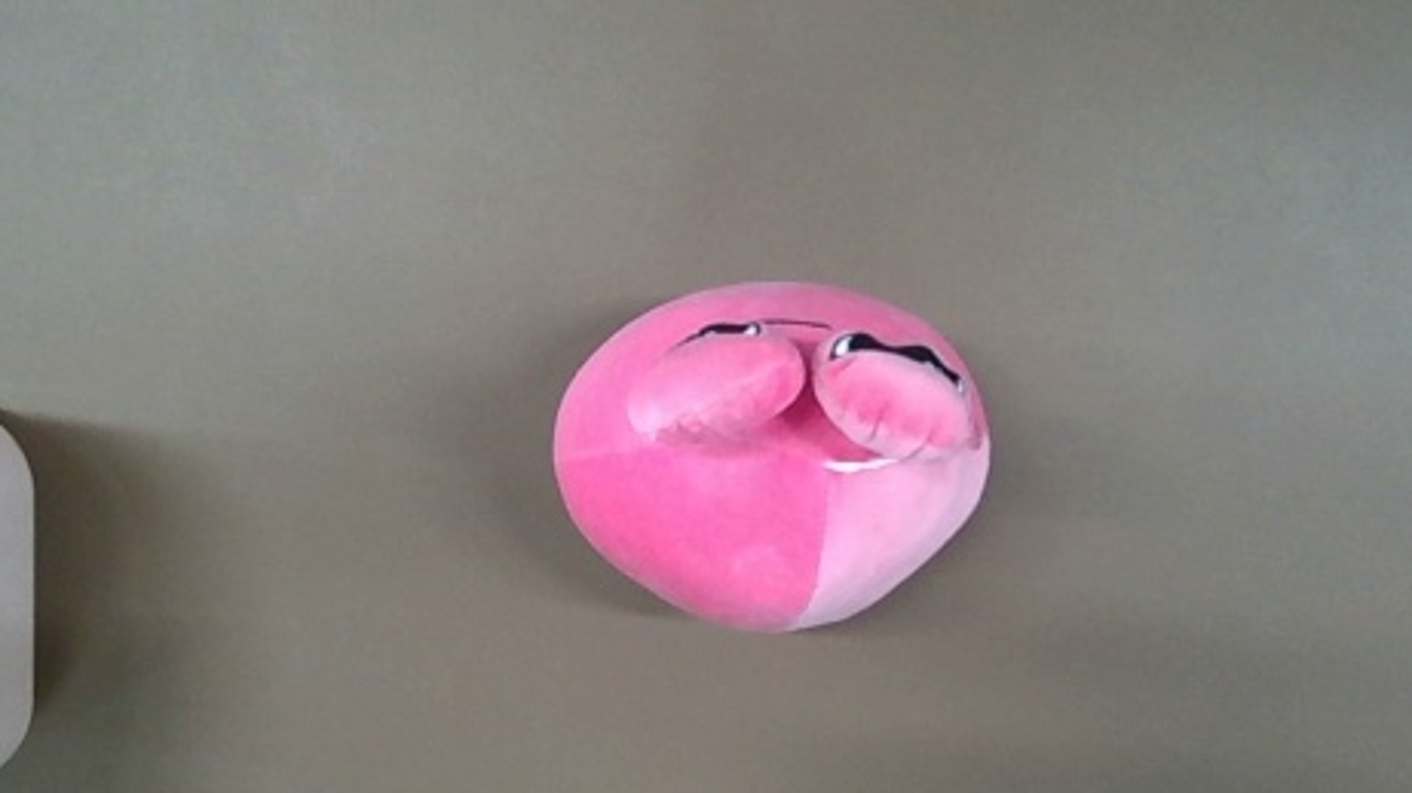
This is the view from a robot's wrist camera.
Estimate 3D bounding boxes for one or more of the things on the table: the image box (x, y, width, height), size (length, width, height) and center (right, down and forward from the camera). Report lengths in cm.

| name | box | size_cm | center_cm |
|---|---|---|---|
| pink plush toy | [554, 282, 435, 349] | [15.9, 13.4, 19.6] | [2.2, 2.3, 48.2] |

